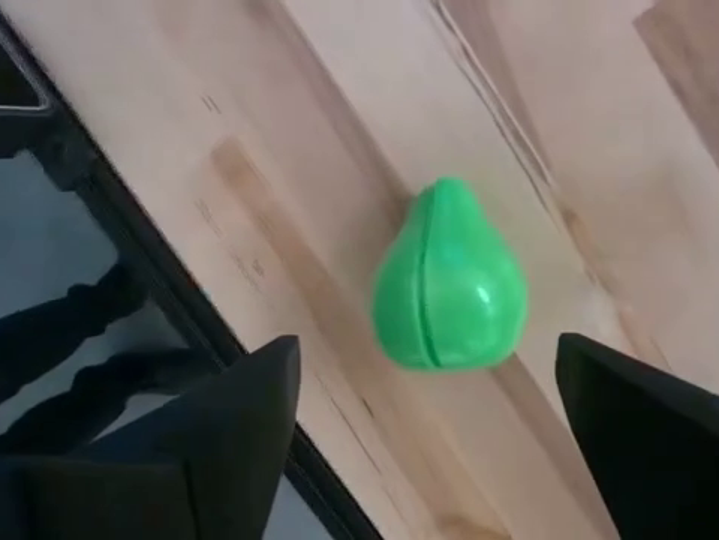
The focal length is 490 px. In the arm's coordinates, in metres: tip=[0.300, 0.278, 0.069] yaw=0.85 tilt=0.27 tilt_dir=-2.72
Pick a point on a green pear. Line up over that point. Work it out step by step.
Green pear: pixel (450, 281)
Going straight down, the gripper lands at: (447, 320)
Gap right in the image ≈ -0.001 m
Gap up in the image ≈ 0.010 m
Image right, in the arm's axes = (cos(yaw), sin(yaw)) = (cos(0.85), sin(0.85)) = (0.660, 0.751)
Image up, in the arm's axes = (-sin(yaw), cos(yaw)) = (-0.751, 0.660)
Move = gap right × image right + gap up × image up = -0.001 × (0.660, 0.751) + 0.010 × (-0.751, 0.660) = (-0.008, 0.006) m
New position = tip + move = (0.300, 0.278) + (-0.008, 0.006) = (0.292, 0.284) m
Distance to move = √((-0.008)² + 0.006²) = 0.010 m
Lined up to begin with (within 0.02 m)? 0.010 < 0.02, so yes
